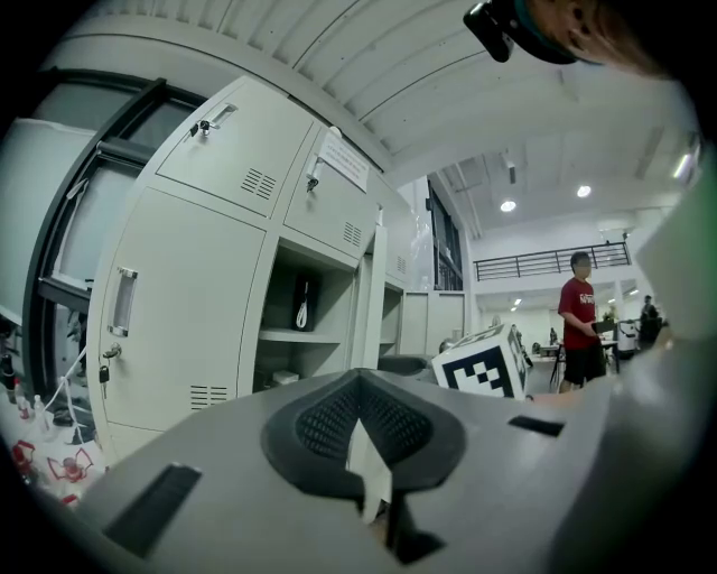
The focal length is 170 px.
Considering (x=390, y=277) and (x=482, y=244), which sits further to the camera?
(x=482, y=244)

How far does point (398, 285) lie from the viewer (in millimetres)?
670

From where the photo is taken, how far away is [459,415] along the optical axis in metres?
0.052

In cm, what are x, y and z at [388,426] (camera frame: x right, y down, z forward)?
(1.7, 7.5, 7.5)

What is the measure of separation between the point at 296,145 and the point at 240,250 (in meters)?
0.348

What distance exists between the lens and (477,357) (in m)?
0.116

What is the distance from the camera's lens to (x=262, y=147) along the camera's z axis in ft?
1.029

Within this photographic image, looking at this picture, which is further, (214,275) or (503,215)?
(503,215)

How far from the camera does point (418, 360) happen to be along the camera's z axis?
21.9cm

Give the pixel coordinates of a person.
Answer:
[579, 320]

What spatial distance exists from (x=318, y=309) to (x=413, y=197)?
83.65 inches

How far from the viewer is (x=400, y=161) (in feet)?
4.667

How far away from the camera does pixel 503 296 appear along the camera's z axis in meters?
4.869

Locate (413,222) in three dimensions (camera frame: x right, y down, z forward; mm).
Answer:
(359, -410, 1009)

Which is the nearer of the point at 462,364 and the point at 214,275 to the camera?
the point at 462,364

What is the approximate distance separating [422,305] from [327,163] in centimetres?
62.9

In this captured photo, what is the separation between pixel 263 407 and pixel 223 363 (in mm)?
288

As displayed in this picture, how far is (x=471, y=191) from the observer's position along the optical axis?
419.2 cm
